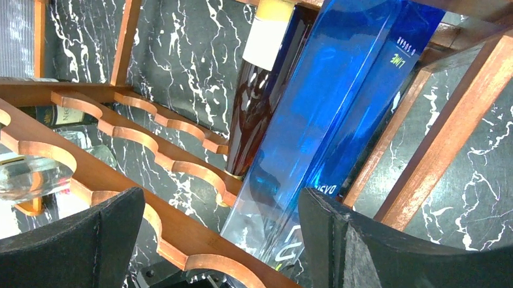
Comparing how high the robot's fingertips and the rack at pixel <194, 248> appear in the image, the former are higher.
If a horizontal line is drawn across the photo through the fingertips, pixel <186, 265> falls below it.
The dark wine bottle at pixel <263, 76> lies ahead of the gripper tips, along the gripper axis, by 20.1 centimetres.
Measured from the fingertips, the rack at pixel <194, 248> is 7.9 centimetres away.
